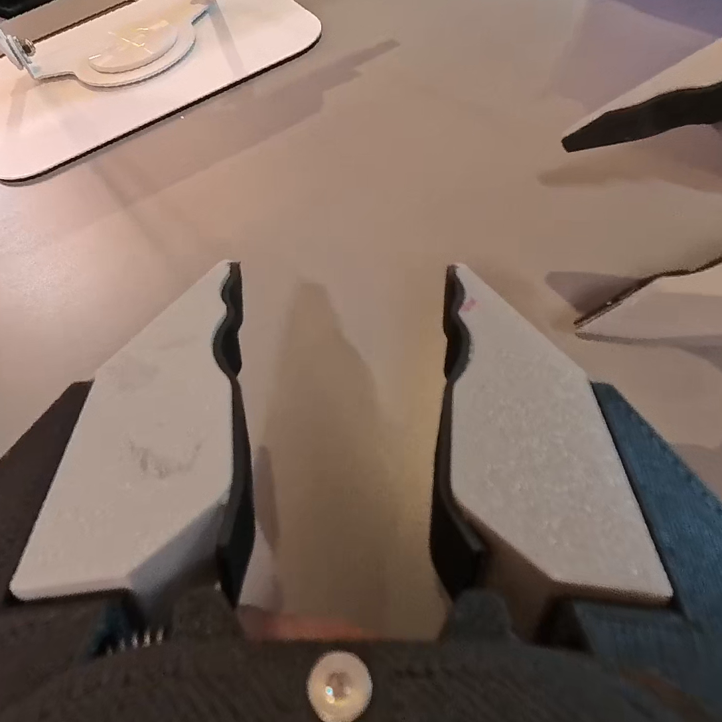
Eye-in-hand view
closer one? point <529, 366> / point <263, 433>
Point <529, 366>.

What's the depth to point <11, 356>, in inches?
9 in.

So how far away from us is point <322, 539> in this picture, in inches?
7 in.

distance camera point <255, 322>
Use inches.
9 in.

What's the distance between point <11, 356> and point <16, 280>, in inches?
2 in.

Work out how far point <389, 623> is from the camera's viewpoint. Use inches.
6 in.

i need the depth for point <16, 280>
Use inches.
10 in.

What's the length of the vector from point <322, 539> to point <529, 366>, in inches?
4 in.

